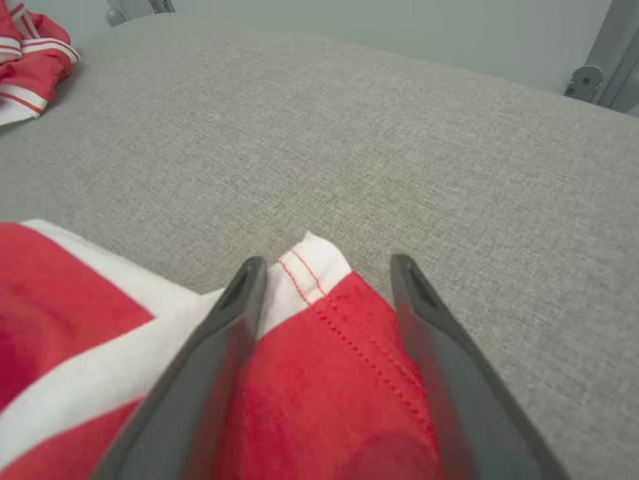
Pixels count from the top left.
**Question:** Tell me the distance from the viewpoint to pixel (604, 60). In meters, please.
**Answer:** 0.386 metres

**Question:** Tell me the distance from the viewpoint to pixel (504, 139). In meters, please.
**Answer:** 0.164 metres

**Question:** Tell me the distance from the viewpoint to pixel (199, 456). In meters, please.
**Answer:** 0.062 metres

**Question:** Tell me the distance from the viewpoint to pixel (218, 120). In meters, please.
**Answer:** 0.206 metres

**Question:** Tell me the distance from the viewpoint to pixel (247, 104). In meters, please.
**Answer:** 0.212 metres

